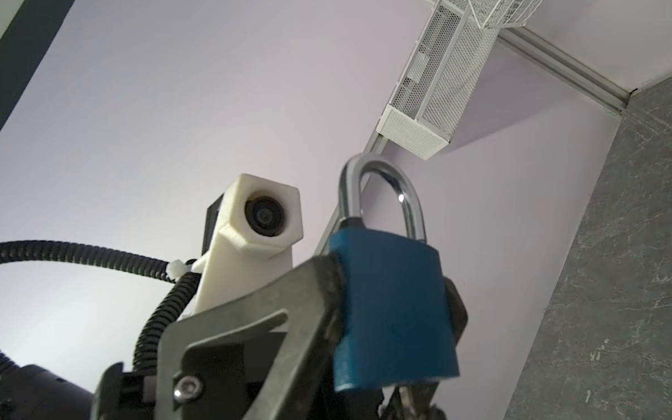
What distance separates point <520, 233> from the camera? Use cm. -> 64.6
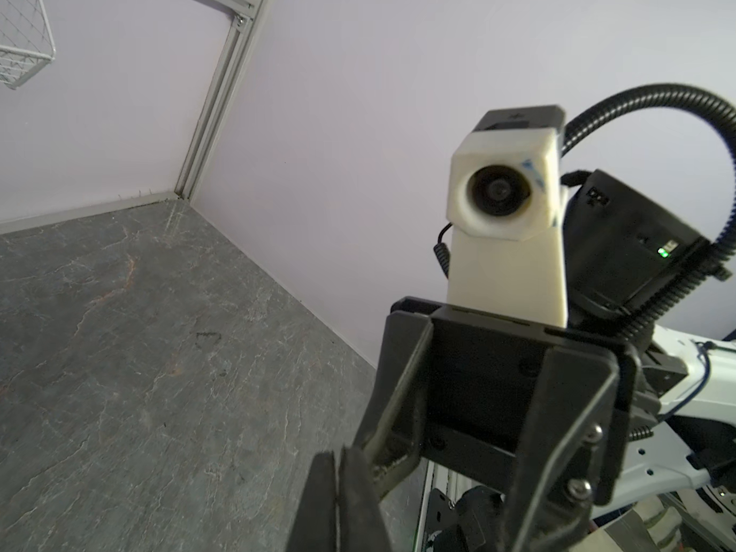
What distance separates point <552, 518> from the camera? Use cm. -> 13.0
